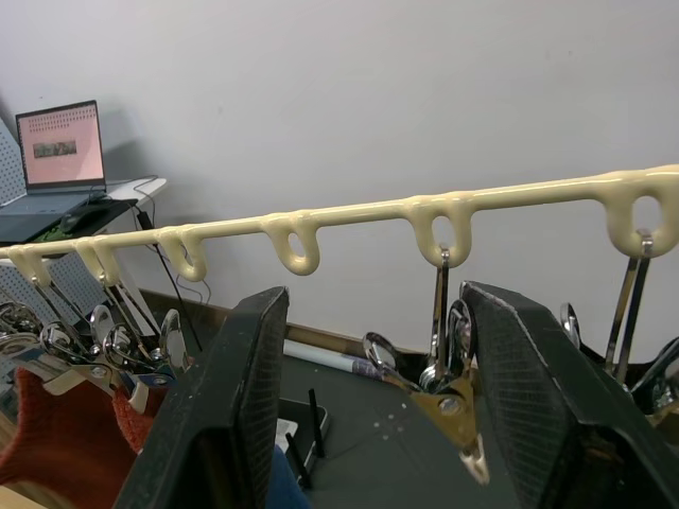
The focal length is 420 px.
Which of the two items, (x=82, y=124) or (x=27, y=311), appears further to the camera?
(x=82, y=124)

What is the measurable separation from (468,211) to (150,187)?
111.4cm

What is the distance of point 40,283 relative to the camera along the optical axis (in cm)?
14.0

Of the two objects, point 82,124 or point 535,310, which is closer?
point 535,310

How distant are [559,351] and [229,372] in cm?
5.4

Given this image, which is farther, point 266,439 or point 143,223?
point 143,223

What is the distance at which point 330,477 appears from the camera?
0.928m

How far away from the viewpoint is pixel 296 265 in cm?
10.3

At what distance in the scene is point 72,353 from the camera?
0.470 ft

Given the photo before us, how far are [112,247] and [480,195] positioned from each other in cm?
11.0

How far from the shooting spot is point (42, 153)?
3.847 feet

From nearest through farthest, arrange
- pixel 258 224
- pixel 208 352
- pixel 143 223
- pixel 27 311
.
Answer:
1. pixel 208 352
2. pixel 258 224
3. pixel 27 311
4. pixel 143 223

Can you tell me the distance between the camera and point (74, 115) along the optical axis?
1.112 metres

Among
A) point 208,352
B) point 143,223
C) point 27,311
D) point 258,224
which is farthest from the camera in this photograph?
point 143,223

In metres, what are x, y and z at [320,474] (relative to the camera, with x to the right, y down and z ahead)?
(-0.048, 0.516, 0.937)

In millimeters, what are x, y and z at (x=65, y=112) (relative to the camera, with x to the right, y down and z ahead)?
(-764, -377, 1122)

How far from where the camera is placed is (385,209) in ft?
0.306

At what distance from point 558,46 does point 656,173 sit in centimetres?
70.5

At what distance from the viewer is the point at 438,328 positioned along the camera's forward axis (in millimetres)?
113

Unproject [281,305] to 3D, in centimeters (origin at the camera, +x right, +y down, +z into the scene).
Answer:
(-1.6, 1.5, 10.7)

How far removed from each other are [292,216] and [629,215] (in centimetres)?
7.1

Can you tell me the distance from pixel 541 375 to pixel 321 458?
3.357ft

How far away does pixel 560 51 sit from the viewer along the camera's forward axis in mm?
651
